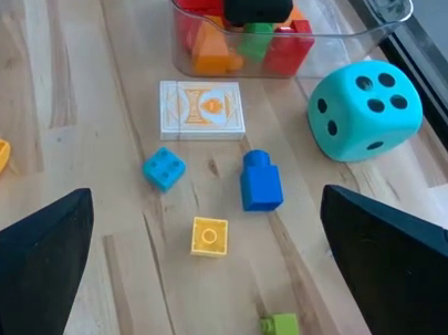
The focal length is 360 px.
Is the claw currently positioned left of the teal die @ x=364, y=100? yes
Should the robot shift its gripper right or left to close the space between the gripper and the small green plastic block @ x=280, y=330? right
To land on the teal die, should the small green plastic block @ x=280, y=330 move up or down on screen? up
